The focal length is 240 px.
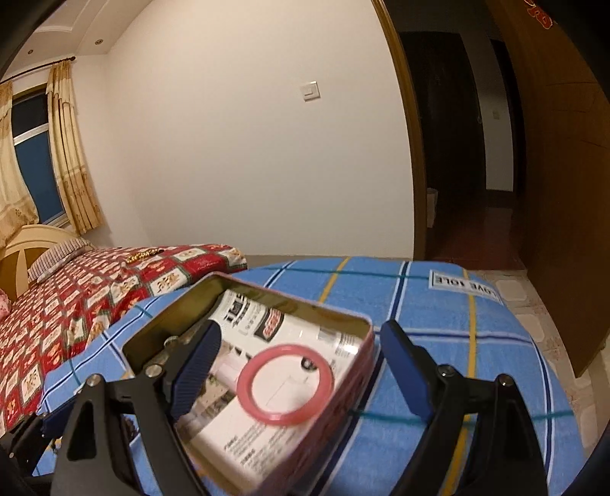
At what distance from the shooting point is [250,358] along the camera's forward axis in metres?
0.202

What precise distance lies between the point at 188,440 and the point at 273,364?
0.103 m

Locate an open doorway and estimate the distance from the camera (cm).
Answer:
[458, 153], 186.3 cm

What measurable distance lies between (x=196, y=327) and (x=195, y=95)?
1.523 meters

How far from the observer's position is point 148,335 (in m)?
0.202

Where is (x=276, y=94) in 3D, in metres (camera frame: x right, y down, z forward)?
(-0.112, -0.865, 0.985)

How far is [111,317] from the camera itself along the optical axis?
12.36 inches

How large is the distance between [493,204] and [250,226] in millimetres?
2649

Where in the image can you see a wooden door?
(564, 191)

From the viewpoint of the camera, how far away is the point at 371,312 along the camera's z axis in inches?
8.40

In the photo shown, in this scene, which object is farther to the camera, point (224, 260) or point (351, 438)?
point (224, 260)

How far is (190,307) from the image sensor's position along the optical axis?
244mm

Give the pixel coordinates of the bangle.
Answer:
(286, 385)

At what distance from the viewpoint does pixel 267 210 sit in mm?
1382

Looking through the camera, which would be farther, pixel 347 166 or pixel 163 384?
pixel 347 166

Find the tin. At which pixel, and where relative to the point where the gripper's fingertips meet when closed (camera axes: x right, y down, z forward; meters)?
[343, 405], offset (0.028, 0.057, -0.001)

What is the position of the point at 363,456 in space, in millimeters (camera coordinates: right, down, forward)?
(41, 125, 105)

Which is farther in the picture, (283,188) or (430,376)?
(283,188)

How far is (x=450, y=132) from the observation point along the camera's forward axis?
5.870ft

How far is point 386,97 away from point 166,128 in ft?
4.807

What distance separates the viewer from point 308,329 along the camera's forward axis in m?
0.209
